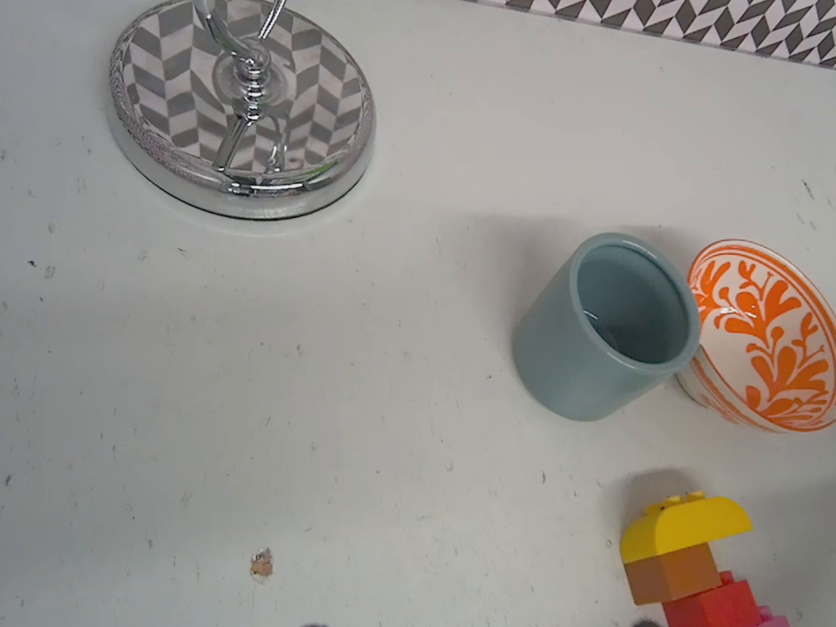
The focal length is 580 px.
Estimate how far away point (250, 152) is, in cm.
31.6
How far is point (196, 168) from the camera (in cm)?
30.3
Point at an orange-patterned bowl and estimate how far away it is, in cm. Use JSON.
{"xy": [766, 371], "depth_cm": 37.9}
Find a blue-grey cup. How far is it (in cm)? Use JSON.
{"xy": [645, 331], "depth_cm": 32.3}
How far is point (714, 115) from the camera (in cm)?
52.2
